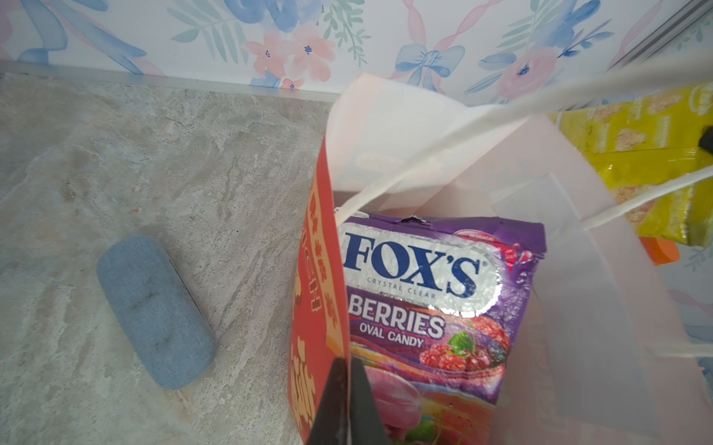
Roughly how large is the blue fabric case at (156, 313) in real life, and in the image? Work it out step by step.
Physical span ≈ 15.7 cm
Edges: (115, 244), (196, 378)
Span in the image = sqrt((196 - 115)^2 + (378 - 244)^2) = 157 px
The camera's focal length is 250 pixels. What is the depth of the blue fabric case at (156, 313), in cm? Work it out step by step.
Depth = focal length * physical span / span in the image = 250 * 15.7 / 157 = 25.0 cm
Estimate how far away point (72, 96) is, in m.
0.338
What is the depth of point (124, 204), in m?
0.309
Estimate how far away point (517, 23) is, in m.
0.469
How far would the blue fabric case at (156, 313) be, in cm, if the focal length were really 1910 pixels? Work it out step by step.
Depth = focal length * physical span / span in the image = 1910 * 15.7 / 157 = 191.0 cm
